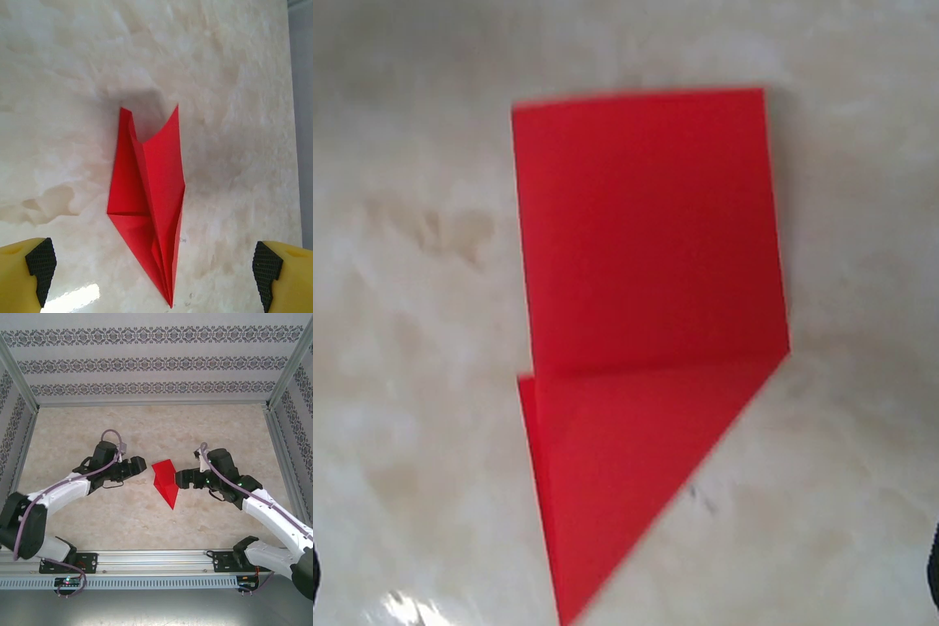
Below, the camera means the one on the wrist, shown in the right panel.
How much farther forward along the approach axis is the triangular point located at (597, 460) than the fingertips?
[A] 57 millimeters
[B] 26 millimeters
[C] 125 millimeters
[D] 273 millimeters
C

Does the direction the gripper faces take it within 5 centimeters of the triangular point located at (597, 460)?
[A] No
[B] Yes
A

